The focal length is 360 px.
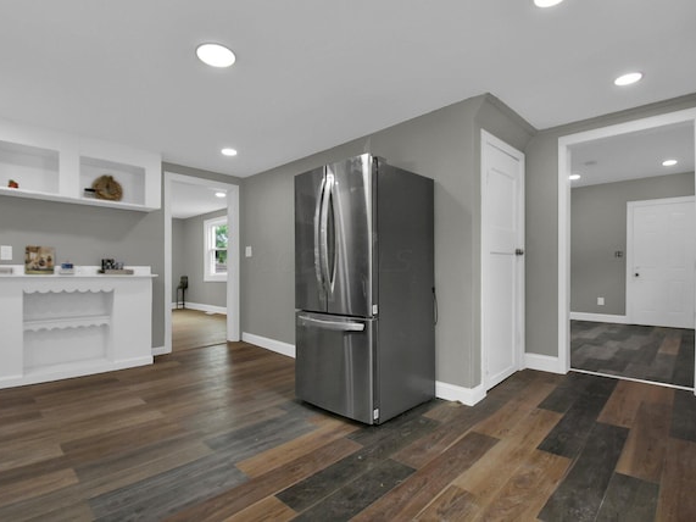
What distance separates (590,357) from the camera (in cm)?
410

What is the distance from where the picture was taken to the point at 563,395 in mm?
2943

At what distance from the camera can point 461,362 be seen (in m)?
2.78

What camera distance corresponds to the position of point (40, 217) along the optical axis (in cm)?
344

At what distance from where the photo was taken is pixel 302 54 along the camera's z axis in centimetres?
218

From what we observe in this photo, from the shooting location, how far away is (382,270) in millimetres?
2414

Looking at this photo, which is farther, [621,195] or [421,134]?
[621,195]

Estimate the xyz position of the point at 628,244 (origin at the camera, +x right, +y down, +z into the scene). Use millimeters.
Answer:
(4756, -280, 6283)

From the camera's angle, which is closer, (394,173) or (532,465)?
(532,465)

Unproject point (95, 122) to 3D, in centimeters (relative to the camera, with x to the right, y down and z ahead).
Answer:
(-229, -125, 314)

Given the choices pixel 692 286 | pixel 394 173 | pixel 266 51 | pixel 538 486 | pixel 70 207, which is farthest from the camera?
pixel 692 286

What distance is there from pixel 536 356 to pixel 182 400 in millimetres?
3289

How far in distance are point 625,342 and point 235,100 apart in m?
5.54

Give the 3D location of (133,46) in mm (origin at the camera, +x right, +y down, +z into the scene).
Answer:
(-1270, -1264, 2061)

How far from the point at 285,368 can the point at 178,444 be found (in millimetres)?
1694

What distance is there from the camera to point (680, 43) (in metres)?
2.21

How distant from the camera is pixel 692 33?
2115 millimetres

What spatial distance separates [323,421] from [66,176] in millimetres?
3357

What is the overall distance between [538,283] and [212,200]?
242 inches

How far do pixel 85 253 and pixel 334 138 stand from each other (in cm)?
291

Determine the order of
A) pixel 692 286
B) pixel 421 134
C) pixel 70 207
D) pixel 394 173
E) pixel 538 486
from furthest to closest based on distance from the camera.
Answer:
pixel 692 286
pixel 70 207
pixel 421 134
pixel 394 173
pixel 538 486

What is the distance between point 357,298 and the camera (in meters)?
2.39

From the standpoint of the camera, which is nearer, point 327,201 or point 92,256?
point 327,201
